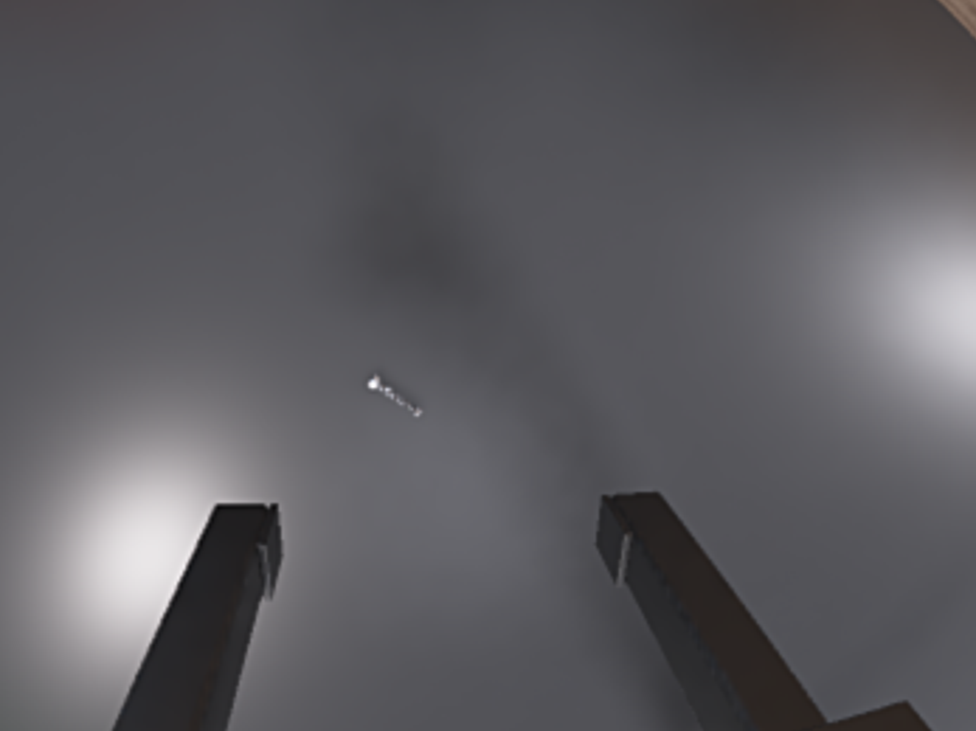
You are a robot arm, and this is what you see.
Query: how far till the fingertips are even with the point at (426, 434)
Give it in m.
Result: ~0.164 m
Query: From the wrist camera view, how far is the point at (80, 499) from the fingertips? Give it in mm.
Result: ~252 mm
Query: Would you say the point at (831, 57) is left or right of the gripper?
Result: right
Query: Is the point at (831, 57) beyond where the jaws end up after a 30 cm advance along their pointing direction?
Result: no
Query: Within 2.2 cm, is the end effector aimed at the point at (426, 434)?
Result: no
